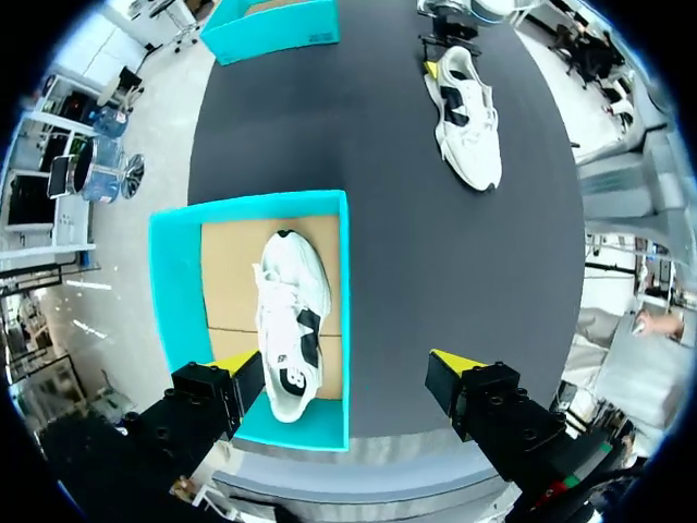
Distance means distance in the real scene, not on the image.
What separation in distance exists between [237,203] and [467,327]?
44.4 centimetres

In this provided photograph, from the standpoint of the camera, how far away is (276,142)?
371mm

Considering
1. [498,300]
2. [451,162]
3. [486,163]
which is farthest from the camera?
[498,300]

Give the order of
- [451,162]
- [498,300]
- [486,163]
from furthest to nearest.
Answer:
[498,300] > [451,162] > [486,163]

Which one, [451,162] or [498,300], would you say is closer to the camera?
[451,162]

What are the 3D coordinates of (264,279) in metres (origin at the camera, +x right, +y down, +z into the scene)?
(-0.110, 0.017, 0.293)

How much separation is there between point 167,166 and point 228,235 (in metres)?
0.266

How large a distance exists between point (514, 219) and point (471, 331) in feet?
0.815

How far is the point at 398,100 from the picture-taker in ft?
1.175

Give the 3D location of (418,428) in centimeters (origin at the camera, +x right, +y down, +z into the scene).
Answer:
(16.8, 37.9, 42.3)

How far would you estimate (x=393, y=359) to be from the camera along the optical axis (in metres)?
0.406

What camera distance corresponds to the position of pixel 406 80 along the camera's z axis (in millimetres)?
351

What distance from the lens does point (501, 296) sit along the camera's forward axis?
392mm

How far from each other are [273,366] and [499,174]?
48.5 centimetres

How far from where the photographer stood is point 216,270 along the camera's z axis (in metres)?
0.390

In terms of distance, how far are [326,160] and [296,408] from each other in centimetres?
41.9

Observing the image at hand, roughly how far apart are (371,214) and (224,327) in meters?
0.353

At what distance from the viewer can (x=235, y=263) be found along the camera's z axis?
0.389 meters

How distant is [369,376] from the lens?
0.410 meters

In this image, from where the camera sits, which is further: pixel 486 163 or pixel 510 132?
pixel 510 132

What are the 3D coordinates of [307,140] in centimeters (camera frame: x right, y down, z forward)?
(-7.1, -23.1, 37.0)

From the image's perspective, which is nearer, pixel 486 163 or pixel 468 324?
pixel 486 163

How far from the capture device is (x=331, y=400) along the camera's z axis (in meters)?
0.408
